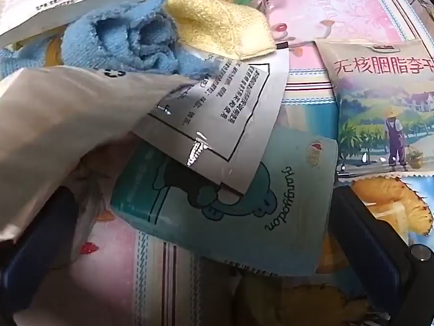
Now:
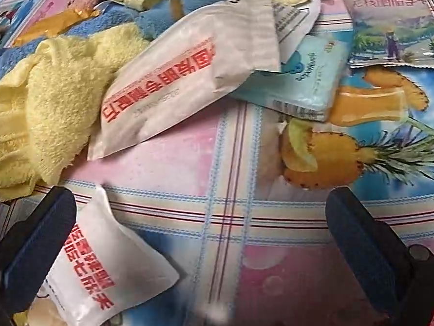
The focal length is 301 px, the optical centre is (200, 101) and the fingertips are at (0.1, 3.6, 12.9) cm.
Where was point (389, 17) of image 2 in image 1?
[390, 92]
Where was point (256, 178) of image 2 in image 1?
out of view
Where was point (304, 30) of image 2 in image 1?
[271, 116]
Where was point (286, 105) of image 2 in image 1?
[248, 267]
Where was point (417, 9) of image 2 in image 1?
[425, 80]
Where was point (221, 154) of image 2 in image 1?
out of view
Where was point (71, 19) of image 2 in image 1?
out of view
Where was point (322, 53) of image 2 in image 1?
[304, 169]
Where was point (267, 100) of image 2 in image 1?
[214, 258]
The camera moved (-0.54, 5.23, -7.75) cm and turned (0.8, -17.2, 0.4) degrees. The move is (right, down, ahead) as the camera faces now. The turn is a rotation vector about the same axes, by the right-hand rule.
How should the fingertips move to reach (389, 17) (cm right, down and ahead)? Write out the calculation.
Same point in image 1: (390, 92)
Lens distortion: significant, but it mostly cancels in the depth
Corrected for the turn = (390, 92) rotated by (-0.8, 17.2, -0.4) degrees = (552, 92)
Parallax in x = 552 - 389 = 163 px
Pixels from centre = 552 - 200 = 352 px
Depth = (focal length × move right - pixels from centre × move ahead) / parallax = (301 × (-0.54) - 352 × (-7.75)) / 163 = (-162.54 - (-2728)) / 163 = 2565.46 / 163 = 15.7 cm
Right of the camera ≈ 11.9 cm
Down from the camera ≈ -5.4 cm
Offset = (right, down, depth) - fingertips = (11.9, -5.4, 15.7) - (0.1, 3.6, 12.9) = (11.8, -9.0, 2.8) cm
Is that point where the fingertips would close? no
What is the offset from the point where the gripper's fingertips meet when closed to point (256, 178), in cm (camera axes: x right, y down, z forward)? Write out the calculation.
Same point in image 1: out of view, so can't triangulate
Depth by eye ≈ 14.8 cm
Right of the camera ≈ 2.9 cm
Down from the camera ≈ 3.9 cm
Offset = (right, down, depth) - fingertips = (2.9, 3.9, 14.8) - (0.1, 3.6, 12.9) = (2.8, 0.3, 1.9) cm
Is that point where the fingertips would close? no
